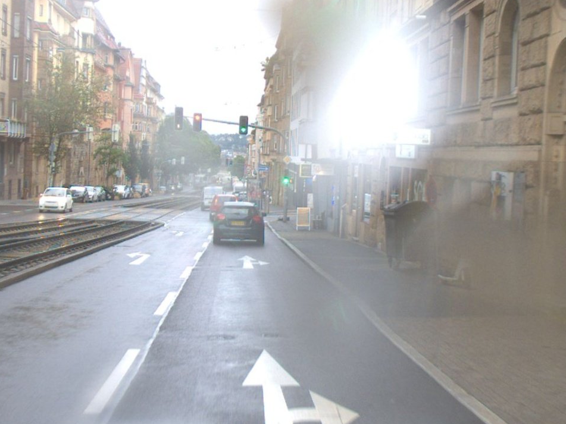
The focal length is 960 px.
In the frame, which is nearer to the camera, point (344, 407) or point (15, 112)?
point (344, 407)

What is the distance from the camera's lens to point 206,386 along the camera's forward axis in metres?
7.88

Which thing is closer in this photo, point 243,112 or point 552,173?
point 552,173

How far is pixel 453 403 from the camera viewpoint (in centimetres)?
736

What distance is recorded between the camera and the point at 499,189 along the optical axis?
1533 cm

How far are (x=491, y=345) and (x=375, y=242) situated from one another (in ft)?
69.1

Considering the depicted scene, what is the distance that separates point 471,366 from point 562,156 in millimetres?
6274

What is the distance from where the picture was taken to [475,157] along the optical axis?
1819cm

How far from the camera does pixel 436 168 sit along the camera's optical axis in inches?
767

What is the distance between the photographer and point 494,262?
1713cm

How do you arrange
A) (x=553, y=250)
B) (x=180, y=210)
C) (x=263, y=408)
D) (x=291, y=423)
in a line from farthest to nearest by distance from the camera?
1. (x=180, y=210)
2. (x=553, y=250)
3. (x=263, y=408)
4. (x=291, y=423)

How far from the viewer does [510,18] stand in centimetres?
1691

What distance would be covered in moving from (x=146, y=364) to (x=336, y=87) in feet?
127

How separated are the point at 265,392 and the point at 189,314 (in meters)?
5.00

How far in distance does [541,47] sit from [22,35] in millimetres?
67241

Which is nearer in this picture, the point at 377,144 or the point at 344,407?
the point at 344,407

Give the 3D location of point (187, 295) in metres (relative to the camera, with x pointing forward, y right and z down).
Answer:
(14.93, -1.49, 1.23)

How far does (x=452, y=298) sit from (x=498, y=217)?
7.17 ft

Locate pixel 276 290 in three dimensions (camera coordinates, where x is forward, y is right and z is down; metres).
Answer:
(15.64, -0.11, 1.21)

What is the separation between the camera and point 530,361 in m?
9.07

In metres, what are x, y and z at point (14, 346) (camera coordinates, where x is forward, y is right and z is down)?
(9.50, -2.66, 1.28)

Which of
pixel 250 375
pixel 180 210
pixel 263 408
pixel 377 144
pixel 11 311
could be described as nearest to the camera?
pixel 263 408

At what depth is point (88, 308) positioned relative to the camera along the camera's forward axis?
42.0 feet
